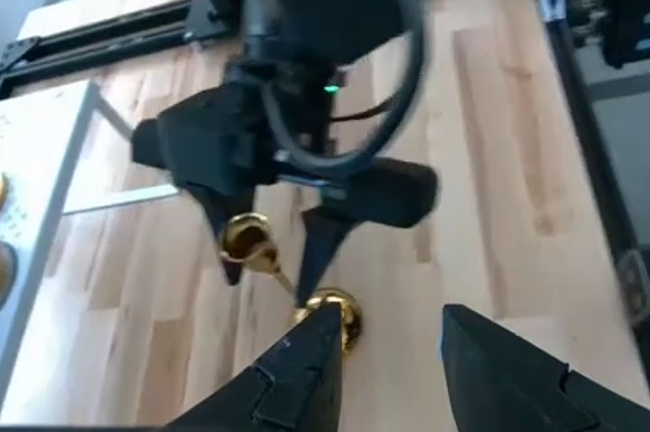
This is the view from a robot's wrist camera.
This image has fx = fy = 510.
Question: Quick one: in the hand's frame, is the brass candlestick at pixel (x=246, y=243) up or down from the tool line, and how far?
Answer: 0.049 m down

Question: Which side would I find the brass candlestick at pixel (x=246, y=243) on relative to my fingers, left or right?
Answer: left

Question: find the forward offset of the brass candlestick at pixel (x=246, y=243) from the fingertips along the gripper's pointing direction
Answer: 0.198 m

